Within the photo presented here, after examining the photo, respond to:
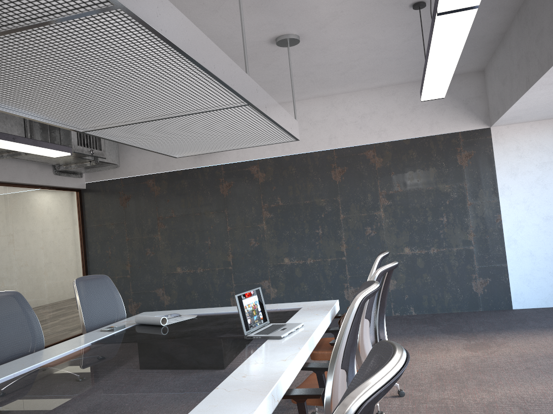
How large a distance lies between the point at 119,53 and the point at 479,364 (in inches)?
159

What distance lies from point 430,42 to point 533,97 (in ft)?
9.21

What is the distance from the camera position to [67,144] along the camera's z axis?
6.18 m

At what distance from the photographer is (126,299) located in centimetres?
819

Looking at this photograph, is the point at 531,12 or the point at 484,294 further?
the point at 484,294

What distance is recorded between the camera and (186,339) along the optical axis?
3.31 meters

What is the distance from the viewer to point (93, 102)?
3044 millimetres

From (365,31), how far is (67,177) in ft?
17.7

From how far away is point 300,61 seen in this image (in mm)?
5766

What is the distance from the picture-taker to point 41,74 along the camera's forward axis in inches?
97.5

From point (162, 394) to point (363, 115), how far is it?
5.87m

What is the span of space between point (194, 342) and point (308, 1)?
2972 millimetres

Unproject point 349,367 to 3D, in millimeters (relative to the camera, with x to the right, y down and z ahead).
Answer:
(328, 717, 2197)

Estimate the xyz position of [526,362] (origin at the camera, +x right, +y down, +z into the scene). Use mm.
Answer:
(2258, 1403, 4432)

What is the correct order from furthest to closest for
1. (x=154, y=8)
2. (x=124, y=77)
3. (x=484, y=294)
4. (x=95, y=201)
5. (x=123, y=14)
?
1. (x=95, y=201)
2. (x=484, y=294)
3. (x=124, y=77)
4. (x=154, y=8)
5. (x=123, y=14)

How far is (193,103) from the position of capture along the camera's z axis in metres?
3.30

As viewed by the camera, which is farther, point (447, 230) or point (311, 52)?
point (447, 230)

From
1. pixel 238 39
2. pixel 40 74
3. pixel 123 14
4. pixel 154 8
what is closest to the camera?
pixel 123 14

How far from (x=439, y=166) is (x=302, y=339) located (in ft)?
15.9

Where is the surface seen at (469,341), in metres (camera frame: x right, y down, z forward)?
(2.09, 1.46, 5.34)

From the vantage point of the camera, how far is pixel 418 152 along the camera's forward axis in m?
7.10

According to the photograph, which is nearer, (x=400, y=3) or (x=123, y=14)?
(x=123, y=14)

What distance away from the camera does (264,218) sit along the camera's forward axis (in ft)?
25.1
